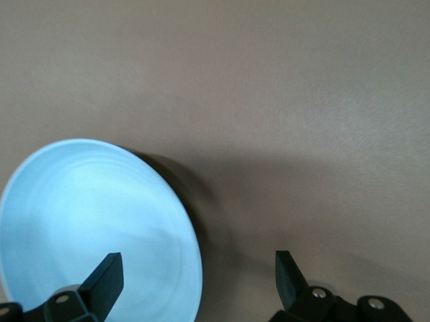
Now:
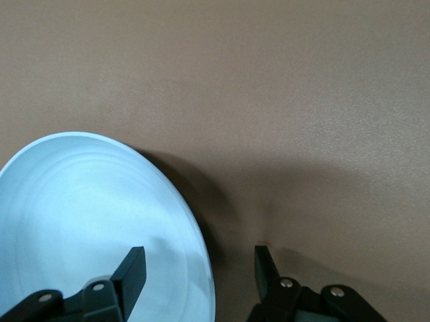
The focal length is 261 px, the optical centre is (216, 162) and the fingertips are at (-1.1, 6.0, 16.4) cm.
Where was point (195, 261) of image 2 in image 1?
[186, 244]
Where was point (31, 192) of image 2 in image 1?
[41, 190]
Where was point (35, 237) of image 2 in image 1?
[45, 228]
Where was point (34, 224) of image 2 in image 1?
[45, 216]
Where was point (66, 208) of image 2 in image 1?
[73, 202]
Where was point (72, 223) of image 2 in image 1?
[78, 215]
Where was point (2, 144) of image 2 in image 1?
[10, 147]
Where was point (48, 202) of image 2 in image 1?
[56, 198]
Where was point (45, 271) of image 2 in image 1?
[55, 256]
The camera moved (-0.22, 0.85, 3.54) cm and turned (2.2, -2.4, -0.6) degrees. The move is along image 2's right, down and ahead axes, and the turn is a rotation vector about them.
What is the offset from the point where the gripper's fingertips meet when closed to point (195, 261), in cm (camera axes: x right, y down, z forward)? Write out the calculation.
In image 1: (186, 244)
Lens distortion: small
With the camera's turn undone = (186, 244) rotated by (-2.2, 2.4, 0.6) degrees = (196, 255)
Shift in y = 255 - 261 = -6 px, too small to triangulate
Depth by eye ≈ 16.7 cm
Right of the camera = (x - centre x) × depth / focal length = (195 - 216) × 16.7 / 261 = -1.3 cm
Down from the camera = (y - centre y) × depth / focal length = (261 - 162) × 16.7 / 261 = 6.3 cm
Offset = (right, down, depth) - fingertips = (-1.3, 6.3, 16.7) - (-1.1, 6.0, 16.4) = (-0.2, 0.3, 0.3) cm
Between the fingers? yes
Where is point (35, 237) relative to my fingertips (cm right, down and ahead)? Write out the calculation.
In image 1: (45, 228)
Lens distortion: small
With the camera's turn undone = (45, 228) rotated by (-2.2, 2.4, 0.6) degrees = (58, 235)
Shift in x = 58 - 35 = 23 px
Pixels from centre = 58 - 216 = -158 px
Depth = (focal length × move right - pixels from centre × move ahead) / shift = (261 × (-0.22) - (-158) × 3.54) / 23 = (-57.42 - (-559.32)) / 23 = 501.9 / 23 = 21.8 cm
Right of the camera ≈ -15.4 cm
Down from the camera ≈ 6.4 cm
Offset = (right, down, depth) - fingertips = (-15.4, 6.4, 21.8) - (-1.1, 6.0, 16.4) = (-14.3, 0.4, 5.4) cm
Between the fingers? no
